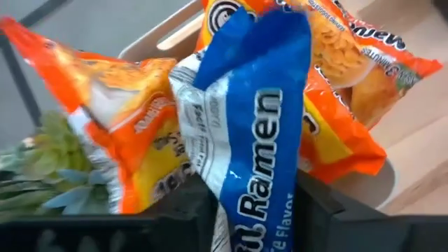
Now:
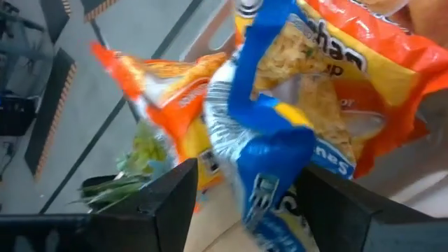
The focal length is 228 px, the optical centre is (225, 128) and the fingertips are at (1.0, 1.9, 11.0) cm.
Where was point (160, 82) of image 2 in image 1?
[111, 97]
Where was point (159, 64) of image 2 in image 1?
[102, 62]
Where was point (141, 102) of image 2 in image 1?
[81, 117]
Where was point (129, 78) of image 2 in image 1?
[67, 83]
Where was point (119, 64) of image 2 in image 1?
[51, 59]
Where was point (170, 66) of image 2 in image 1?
[115, 68]
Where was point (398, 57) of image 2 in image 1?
[344, 137]
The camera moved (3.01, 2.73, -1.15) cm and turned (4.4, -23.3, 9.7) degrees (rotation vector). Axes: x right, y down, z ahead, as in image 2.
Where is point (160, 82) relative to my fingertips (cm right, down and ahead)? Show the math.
In image 1: (111, 97)
Lens distortion: small
Corrected for the turn = (111, 97) rotated by (-4.4, 23.3, -9.7) degrees = (210, 127)
Parallax in x = 210 - 160 = 50 px
Pixels from centre = 210 - 225 = -15 px
Depth = (focal length * move right - pixels from centre * move ahead) / parallax = (228 * 3.01 - (-15) * (-1.15)) / 50 = (686.28 - 17.25) / 50 = 669.03 / 50 = 13.4 cm
Right of the camera = (x - centre x) * depth / focal length = (160 - 225) * 13.4 / 228 = -3.8 cm
Down from the camera = (y - centre y) * depth / focal length = (82 - 128) * 13.4 / 228 = -2.7 cm
Offset = (right, down, depth) - fingertips = (-3.8, -2.7, 13.4) - (1.0, 1.9, 11.0) = (-4.8, -4.6, 2.4) cm
Between the fingers? no
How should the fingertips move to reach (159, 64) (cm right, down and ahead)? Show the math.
In image 1: (102, 62)
Lens distortion: small
Corrected for the turn = (102, 62) rotated by (-4.4, 23.3, -9.7) degrees = (199, 99)
Parallax in x = 199 - 159 = 40 px
Pixels from centre = 199 - 225 = -26 px
Depth = (focal length * move right - pixels from centre * move ahead) / parallax = (228 * 3.01 - (-26) * (-1.15)) / 40 = (686.28 - 29.9) / 40 = 656.38 / 40 = 16.4 cm
Right of the camera = (x - centre x) * depth / focal length = (159 - 225) * 16.4 / 228 = -4.7 cm
Down from the camera = (y - centre y) * depth / focal length = (64 - 128) * 16.4 / 228 = -4.6 cm
Offset = (right, down, depth) - fingertips = (-4.7, -4.6, 16.4) - (1.0, 1.9, 11.0) = (-5.7, -6.5, 5.4) cm
Between the fingers? no
